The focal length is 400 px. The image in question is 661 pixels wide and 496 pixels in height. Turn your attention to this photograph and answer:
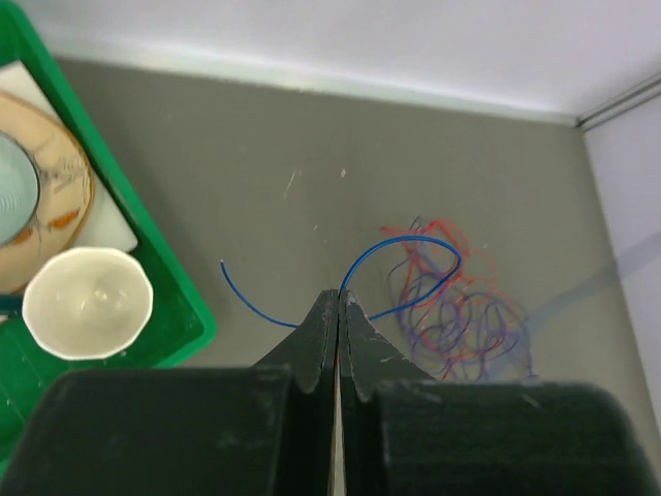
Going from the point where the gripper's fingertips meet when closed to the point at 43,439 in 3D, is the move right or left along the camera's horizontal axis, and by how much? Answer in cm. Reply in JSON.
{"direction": "left", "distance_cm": 2.4}

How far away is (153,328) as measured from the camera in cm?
40.9

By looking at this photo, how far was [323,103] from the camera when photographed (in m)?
0.56

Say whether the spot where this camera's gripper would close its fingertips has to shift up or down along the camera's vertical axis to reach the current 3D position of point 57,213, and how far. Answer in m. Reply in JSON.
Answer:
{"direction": "up", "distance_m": 0.052}

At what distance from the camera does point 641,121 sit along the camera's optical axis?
73.5cm

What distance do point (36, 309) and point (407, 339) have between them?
0.40m

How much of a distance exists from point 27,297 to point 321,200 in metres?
0.33

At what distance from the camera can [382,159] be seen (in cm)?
57.8

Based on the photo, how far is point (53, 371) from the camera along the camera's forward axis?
36.7 cm

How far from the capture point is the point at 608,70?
662mm

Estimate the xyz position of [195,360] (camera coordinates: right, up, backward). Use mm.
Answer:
(-147, -117, -421)

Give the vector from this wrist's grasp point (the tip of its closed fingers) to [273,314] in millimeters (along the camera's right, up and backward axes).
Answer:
(-73, -57, -316)

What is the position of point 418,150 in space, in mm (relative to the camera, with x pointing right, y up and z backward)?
(126, 149, -610)

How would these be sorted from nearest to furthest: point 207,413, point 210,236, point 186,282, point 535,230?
1. point 207,413
2. point 186,282
3. point 210,236
4. point 535,230

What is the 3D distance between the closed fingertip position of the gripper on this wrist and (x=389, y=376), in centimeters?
11.6

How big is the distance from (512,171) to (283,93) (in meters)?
0.41

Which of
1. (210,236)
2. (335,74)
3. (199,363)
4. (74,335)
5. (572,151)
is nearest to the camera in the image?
(74,335)

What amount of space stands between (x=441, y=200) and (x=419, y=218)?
0.174 feet

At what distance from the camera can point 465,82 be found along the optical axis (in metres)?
0.64

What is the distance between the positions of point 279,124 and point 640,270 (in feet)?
2.28

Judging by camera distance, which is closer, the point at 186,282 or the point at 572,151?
the point at 186,282

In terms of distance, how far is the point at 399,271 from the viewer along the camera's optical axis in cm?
54.7

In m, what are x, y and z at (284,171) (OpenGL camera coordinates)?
(-0.065, 0.098, -0.510)

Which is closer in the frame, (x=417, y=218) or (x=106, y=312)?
(x=106, y=312)

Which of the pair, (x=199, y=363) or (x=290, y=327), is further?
(x=290, y=327)

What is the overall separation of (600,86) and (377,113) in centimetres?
43.4

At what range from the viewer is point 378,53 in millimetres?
546
